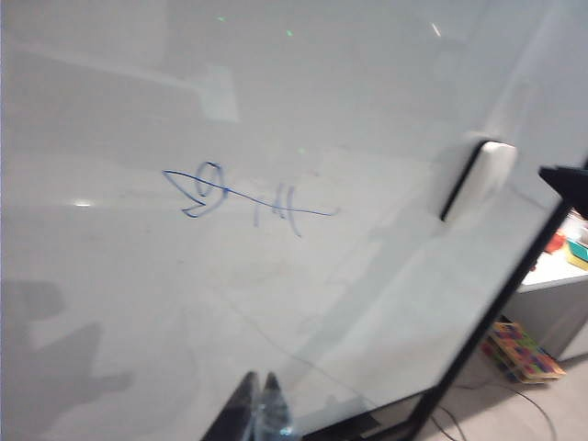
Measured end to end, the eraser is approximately 4.5 in.
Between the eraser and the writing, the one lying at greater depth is the eraser.
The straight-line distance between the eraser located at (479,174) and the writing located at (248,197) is 12.6 in.
